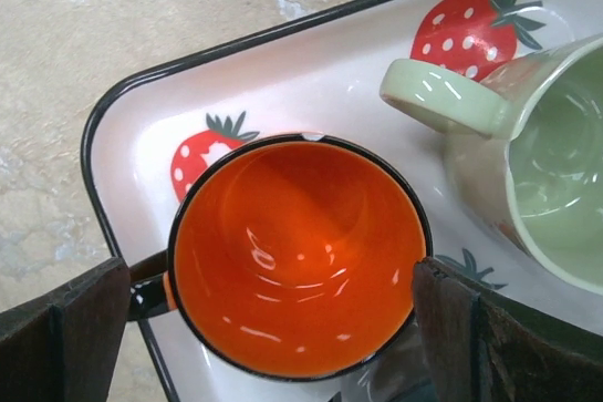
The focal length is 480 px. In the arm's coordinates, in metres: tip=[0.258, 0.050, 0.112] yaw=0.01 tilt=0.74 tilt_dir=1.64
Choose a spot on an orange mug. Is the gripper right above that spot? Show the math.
Orange mug: at (281, 270)
Going straight down, the gripper lands at: (278, 233)
Gap right in the image ≈ 0.001 m
Gap up in the image ≈ -0.016 m
Image right, in the arm's axes = (cos(yaw), sin(yaw)) = (cos(0.01), sin(0.01)) = (1.000, 0.010)
Image up, in the arm's axes = (-sin(yaw), cos(yaw)) = (-0.010, 1.000)
Move = gap right × image right + gap up × image up = 0.001 × (1.000, 0.010) + (-0.016) × (-0.010, 1.000) = (0.001, -0.016) m
Target = tip + move = (0.258, 0.050) + (0.001, -0.016) = (0.259, 0.034) m
Length of the move = √(0.001² + (-0.016)²) = 0.016 m
Lined up (within 0.02 m)? 0.016 < 0.02, so yes
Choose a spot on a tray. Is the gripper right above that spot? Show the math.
Tray: at (294, 76)
Going straight down, the gripper lands at: (278, 233)
Gap right in the image ≈ 0.006 m
Gap up in the image ≈ 0.070 m
Image right, in the arm's axes = (cos(yaw), sin(yaw)) = (cos(0.01), sin(0.01)) = (1.000, 0.010)
Image up, in the arm's axes = (-sin(yaw), cos(yaw)) = (-0.010, 1.000)
Move = gap right × image right + gap up × image up = 0.006 × (1.000, 0.010) + 0.070 × (-0.010, 1.000) = (0.005, 0.070) m
Target = tip + move = (0.258, 0.050) + (0.005, 0.070) = (0.263, 0.120) m
Length of the move = √(0.005² + 0.070²) = 0.070 m
Lined up (within 0.02 m)? 0.070 ≥ 0.02, so no
